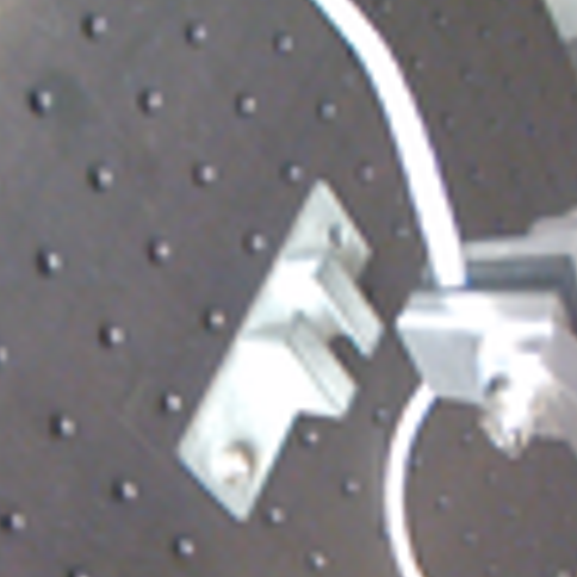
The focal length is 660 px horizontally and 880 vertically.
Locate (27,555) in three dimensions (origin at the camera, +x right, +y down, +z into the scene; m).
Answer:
(-0.073, 0.055, 0.169)

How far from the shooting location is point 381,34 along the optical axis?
25.4 centimetres

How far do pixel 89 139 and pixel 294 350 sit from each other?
0.247 feet

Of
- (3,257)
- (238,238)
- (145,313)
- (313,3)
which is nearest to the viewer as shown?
(3,257)

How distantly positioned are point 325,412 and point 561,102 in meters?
0.216

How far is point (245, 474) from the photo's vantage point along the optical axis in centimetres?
20.6

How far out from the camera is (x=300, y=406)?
0.709ft

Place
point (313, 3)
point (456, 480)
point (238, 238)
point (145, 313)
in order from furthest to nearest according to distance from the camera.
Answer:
1. point (456, 480)
2. point (313, 3)
3. point (238, 238)
4. point (145, 313)

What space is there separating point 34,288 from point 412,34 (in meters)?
0.172

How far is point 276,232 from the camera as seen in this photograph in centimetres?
22.2

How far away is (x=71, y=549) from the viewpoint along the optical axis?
6.94 inches

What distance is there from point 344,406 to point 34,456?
9.3cm

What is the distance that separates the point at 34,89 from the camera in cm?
17.4

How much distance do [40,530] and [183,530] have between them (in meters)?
0.046

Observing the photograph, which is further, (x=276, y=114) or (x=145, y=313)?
(x=276, y=114)

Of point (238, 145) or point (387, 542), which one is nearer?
point (238, 145)

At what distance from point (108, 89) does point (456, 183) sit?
0.511 ft

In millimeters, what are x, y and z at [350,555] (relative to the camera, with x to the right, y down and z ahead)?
(23, 75, 239)

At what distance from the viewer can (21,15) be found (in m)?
0.172

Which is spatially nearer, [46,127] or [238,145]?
[46,127]

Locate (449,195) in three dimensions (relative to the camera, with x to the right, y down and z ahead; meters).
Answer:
(0.069, -0.030, 0.277)

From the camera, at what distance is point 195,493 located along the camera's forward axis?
201mm

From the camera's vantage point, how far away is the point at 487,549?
290 mm
